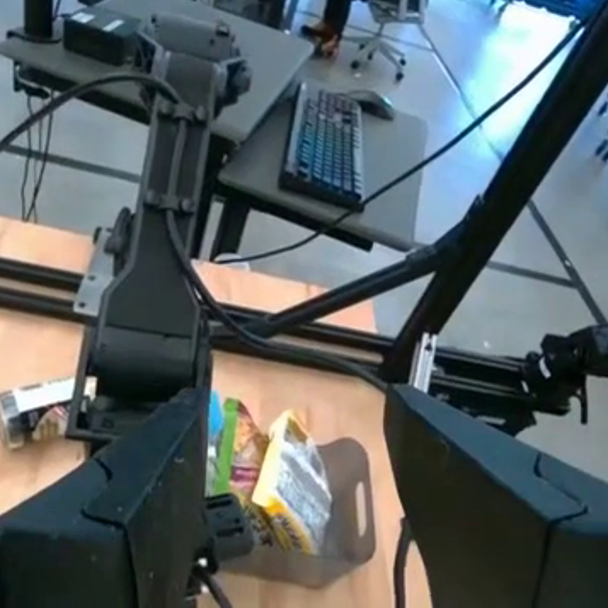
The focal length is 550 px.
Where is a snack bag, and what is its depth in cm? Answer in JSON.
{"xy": [292, 496], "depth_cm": 49.4}
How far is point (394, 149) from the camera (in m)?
1.182
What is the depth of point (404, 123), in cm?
130.9
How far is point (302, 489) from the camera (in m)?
0.510
